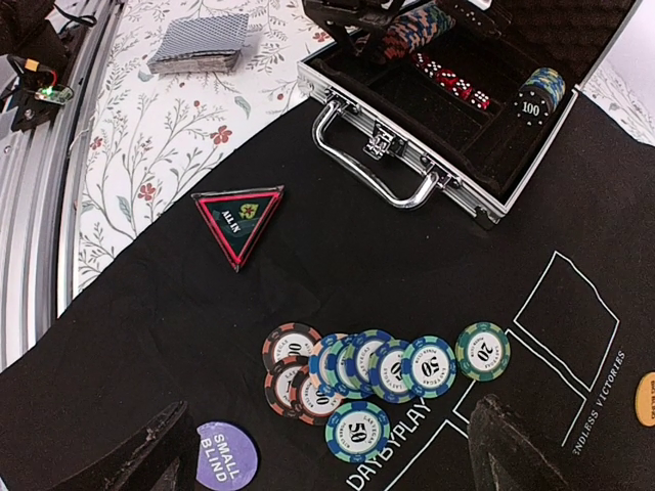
[request] Which is closer to the camera if you compare the point at (41, 343) and the point at (578, 117)?
a) the point at (41, 343) b) the point at (578, 117)
[reply] a)
[request] Which is closer to the camera if you compare the point at (206, 418) and the point at (350, 187)?
a) the point at (350, 187) b) the point at (206, 418)
[reply] b)
[request] Along the viewing direction, how far away is the point at (171, 320)?
a) 15 cm b) 21 cm
[reply] b)
[request] Are the camera and the point at (338, 438) separated by more than 9 cm?
a) No b) Yes
[reply] b)
[request] What's the straight distance from the point at (41, 343) over to the point at (206, 418)?
a) 7 cm b) 15 cm
[reply] b)
[request] The point at (565, 444) — depth?
a) 35 cm b) 18 cm
[reply] b)
